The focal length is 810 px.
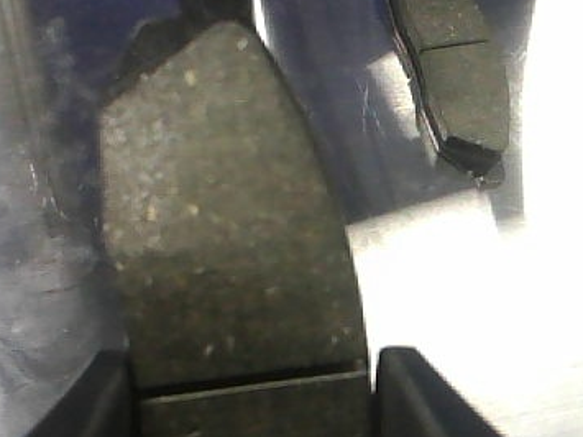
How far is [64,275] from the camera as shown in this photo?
0.985 feet

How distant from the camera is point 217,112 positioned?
0.114m

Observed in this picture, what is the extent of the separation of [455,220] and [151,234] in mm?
230

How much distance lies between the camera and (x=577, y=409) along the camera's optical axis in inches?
11.82

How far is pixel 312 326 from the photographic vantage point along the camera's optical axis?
11.6 cm

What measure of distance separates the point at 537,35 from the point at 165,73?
11.70 inches

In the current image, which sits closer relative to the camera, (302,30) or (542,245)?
(542,245)

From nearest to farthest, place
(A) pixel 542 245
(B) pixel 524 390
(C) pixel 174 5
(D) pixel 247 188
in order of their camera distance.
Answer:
(D) pixel 247 188
(B) pixel 524 390
(A) pixel 542 245
(C) pixel 174 5

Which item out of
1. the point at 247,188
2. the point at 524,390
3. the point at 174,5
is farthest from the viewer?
the point at 174,5

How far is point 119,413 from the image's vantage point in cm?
10.0

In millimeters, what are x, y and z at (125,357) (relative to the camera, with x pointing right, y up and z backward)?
(-23, -19, -113)

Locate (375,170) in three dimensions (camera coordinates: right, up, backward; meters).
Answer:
(0.034, 0.020, -0.332)

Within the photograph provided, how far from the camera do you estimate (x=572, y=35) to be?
376mm

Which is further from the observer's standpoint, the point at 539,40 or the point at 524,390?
the point at 539,40

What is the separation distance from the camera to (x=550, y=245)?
32.7 cm

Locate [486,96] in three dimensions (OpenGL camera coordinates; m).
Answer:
(0.082, 0.051, -0.345)

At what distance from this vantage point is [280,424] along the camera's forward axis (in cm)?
11.6

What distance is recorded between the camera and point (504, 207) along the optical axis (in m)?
0.332

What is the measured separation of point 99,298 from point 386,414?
20.6 cm

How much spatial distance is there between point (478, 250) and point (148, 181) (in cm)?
23.0

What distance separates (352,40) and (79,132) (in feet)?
0.413

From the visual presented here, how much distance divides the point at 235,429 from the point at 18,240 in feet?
0.694
